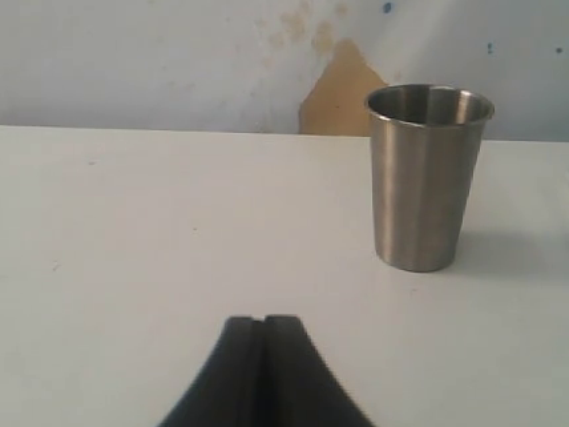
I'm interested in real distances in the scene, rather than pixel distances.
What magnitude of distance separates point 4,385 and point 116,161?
0.310m

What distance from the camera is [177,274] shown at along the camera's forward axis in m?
0.475

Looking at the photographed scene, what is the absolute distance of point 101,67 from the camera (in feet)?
2.380

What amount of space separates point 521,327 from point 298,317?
5.61 inches

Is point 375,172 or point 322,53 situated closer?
point 375,172

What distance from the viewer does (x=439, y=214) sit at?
18.30 inches

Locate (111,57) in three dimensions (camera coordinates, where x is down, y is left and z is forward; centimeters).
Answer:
(-17.5, 19.5, 72.0)

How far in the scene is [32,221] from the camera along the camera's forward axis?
0.536 metres

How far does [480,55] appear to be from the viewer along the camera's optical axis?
0.708 meters

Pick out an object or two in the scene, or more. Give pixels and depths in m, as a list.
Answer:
- tabletop (28, 236): 0.517 m

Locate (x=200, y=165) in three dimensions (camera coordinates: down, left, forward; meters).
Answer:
(-0.047, 0.084, 0.643)

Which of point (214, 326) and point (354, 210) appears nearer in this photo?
point (214, 326)

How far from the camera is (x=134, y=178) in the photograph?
611mm

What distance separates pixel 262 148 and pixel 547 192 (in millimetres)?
276

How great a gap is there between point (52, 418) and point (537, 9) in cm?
59.8

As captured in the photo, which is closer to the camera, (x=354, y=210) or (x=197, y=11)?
(x=354, y=210)

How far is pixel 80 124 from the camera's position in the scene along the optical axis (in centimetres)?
76.1

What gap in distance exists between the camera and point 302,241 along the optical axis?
52.1 cm
